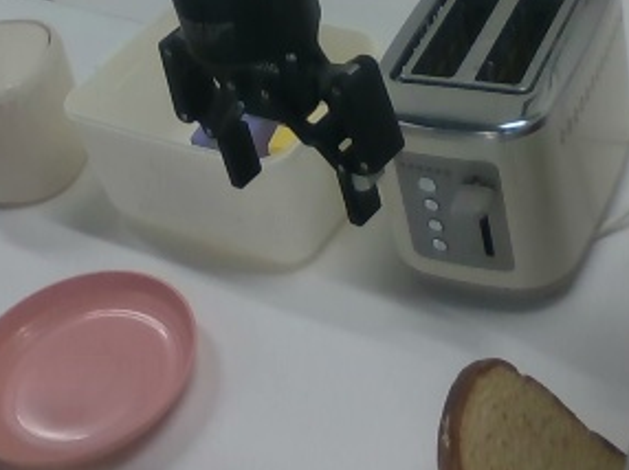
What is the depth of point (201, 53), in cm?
69.5
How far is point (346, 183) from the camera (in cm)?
72.3
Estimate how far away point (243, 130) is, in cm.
79.0
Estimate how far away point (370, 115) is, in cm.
69.0
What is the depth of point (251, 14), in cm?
67.2
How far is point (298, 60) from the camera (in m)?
0.694
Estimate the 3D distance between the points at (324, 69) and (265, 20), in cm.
4.6
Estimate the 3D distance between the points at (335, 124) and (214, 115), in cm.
7.8
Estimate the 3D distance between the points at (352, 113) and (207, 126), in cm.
12.3
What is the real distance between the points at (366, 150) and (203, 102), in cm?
13.2
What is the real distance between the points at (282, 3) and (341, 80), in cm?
4.9
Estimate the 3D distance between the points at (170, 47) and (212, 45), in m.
0.076
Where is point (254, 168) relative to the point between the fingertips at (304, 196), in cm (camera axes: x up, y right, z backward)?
1.4, -3.0, -2.8
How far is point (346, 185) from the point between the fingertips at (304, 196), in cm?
5.7
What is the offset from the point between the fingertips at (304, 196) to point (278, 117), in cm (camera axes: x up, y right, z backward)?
4.9, -1.6, 4.6
